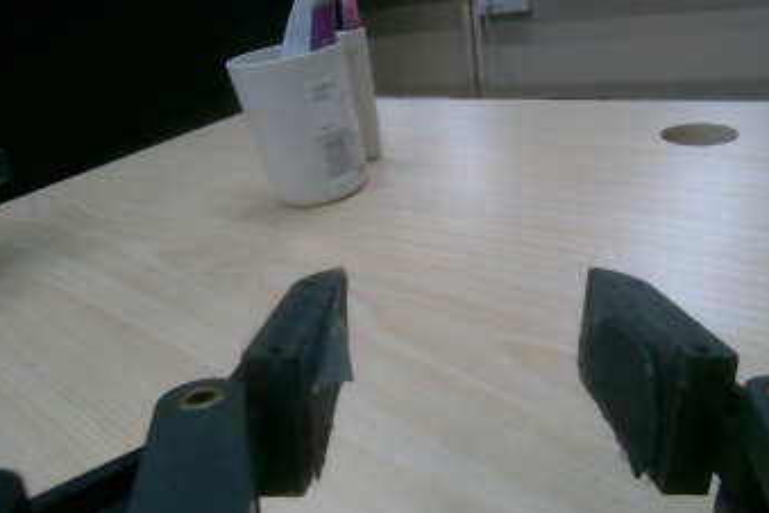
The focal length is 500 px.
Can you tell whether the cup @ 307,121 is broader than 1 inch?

Yep

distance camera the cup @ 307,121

Close to 12.2 inches.

